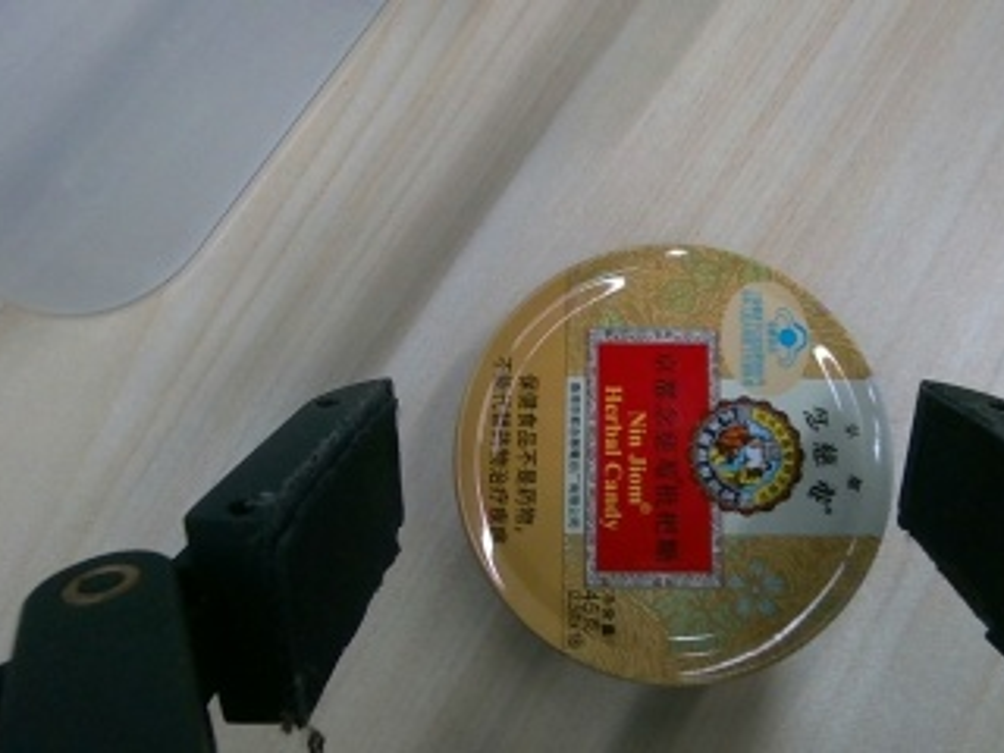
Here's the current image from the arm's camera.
What distance is there between the red label near x=654, y=374 and the round candy tin near x=672, y=469 in millimetres? Number only. 15
Does the round candy tin near x=672, y=469 stretch wider than 30 mm? Write 1 for yes and 0 for no. 1
depth of the red label near x=654, y=374
Measure in millimetres. Number only. 110
